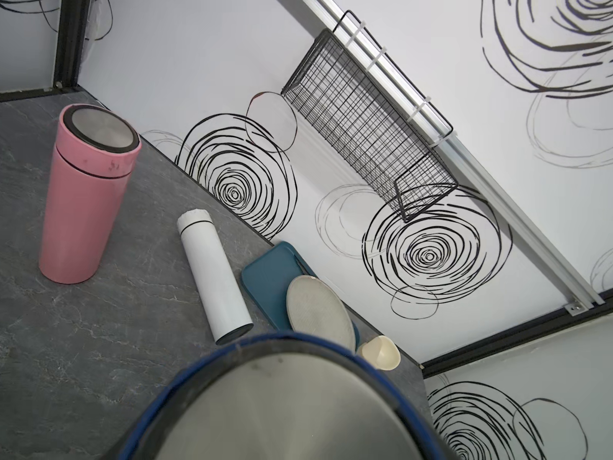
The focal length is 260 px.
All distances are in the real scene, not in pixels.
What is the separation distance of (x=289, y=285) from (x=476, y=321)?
52.0cm

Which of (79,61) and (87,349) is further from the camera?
(79,61)

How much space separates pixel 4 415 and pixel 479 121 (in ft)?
2.474

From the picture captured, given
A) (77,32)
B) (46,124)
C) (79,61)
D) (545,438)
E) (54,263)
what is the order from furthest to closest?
(545,438) → (79,61) → (77,32) → (46,124) → (54,263)

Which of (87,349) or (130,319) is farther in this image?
(130,319)

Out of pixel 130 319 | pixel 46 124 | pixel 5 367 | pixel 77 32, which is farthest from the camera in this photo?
pixel 77 32

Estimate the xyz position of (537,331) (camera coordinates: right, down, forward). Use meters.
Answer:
(0.559, 0.234, 0.685)

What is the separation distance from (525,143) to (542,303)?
39.0 centimetres

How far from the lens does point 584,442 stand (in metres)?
0.536

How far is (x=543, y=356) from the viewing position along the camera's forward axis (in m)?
0.663

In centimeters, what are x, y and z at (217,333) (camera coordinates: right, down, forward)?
(-14.0, 15.1, 38.3)

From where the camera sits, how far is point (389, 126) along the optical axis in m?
0.515

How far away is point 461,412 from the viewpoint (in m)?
0.713

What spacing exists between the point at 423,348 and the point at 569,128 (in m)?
0.601

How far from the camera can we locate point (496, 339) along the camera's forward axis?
2.415ft

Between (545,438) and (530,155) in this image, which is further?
(545,438)

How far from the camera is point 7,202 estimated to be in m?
0.313

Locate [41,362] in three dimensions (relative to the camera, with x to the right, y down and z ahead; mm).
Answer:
(-295, 138, 255)

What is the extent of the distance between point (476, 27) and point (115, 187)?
1.846ft

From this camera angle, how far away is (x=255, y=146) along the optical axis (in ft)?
1.935

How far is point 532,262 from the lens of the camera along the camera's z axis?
627 millimetres

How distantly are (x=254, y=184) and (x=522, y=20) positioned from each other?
0.538 m

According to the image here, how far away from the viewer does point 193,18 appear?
0.482 metres
